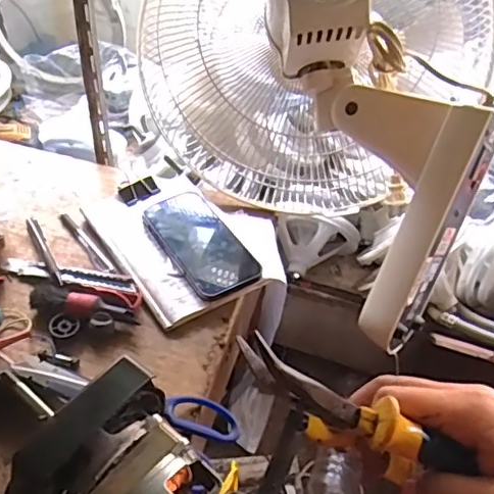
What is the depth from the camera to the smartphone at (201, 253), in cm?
68.5
